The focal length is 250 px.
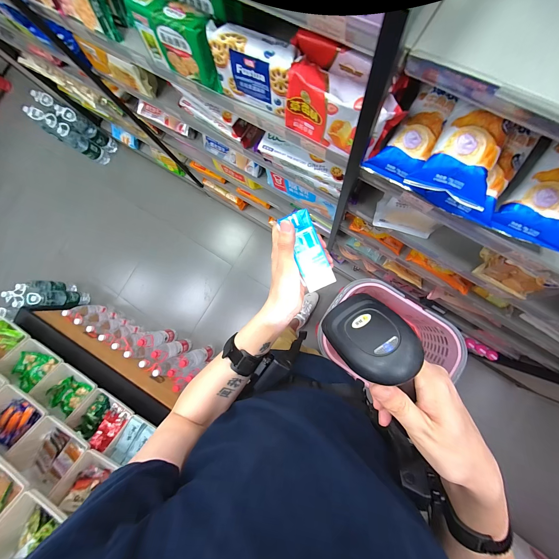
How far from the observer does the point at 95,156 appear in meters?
1.700

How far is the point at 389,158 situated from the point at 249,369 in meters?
0.399

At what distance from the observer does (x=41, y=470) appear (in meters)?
0.946

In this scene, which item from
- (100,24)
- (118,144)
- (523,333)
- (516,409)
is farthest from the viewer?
(118,144)

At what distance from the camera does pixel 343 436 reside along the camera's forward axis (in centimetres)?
30.3

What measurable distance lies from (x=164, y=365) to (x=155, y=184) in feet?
4.339

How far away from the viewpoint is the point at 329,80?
381 mm

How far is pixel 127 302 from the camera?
69.32 inches

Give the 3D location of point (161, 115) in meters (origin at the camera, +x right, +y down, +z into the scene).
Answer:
(-0.419, -0.581, 0.874)

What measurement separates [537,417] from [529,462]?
1.127 feet

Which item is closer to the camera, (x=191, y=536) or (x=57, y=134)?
(x=191, y=536)

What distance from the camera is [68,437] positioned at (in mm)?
954

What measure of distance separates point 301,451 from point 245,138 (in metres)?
0.669

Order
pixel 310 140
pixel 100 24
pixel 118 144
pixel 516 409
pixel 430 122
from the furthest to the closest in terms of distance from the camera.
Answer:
pixel 118 144, pixel 516 409, pixel 100 24, pixel 310 140, pixel 430 122

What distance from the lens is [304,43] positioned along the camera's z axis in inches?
15.45

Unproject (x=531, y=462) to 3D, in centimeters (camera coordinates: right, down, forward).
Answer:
(146.3, 106.6, 143.2)

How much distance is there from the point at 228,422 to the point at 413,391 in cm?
25.5

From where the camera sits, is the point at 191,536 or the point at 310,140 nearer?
the point at 191,536

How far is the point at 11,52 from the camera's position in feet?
3.938

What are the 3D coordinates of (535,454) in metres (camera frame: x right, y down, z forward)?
(1.463, 0.999, 1.408)

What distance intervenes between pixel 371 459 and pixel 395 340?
172 millimetres

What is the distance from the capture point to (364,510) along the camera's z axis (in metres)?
0.213

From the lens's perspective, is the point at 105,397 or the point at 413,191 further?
the point at 105,397
